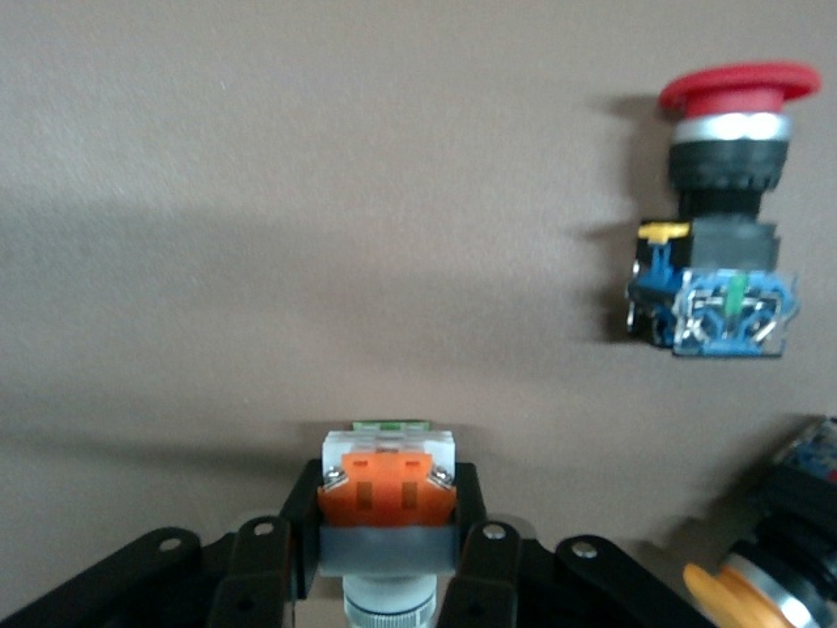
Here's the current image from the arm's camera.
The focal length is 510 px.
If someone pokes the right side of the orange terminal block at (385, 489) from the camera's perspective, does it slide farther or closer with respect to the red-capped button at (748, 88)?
farther
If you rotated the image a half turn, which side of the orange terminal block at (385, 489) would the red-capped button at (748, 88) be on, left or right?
left
